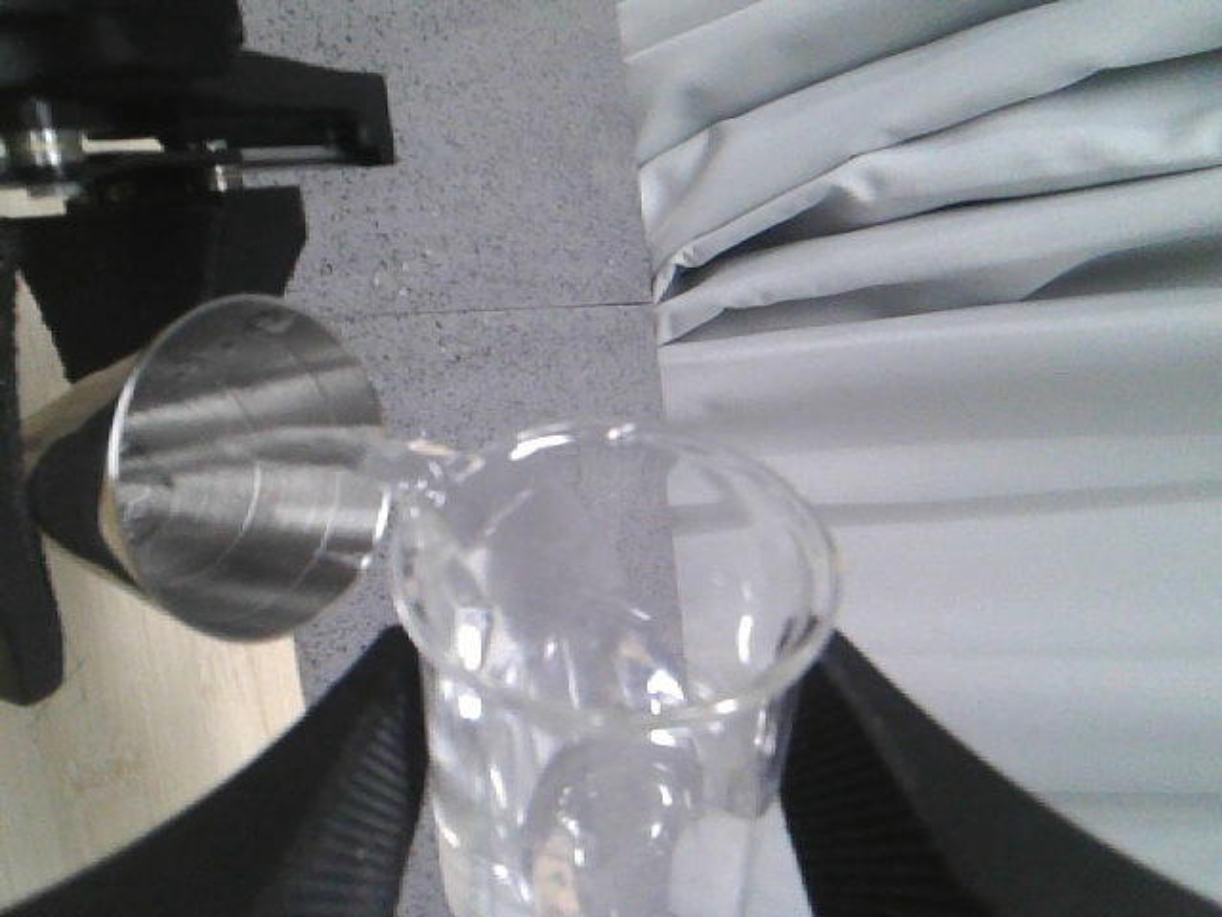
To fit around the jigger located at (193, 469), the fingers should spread 4.2 cm.
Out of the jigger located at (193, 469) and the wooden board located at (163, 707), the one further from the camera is the wooden board.
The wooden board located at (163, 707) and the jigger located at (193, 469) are 16.0 cm apart.
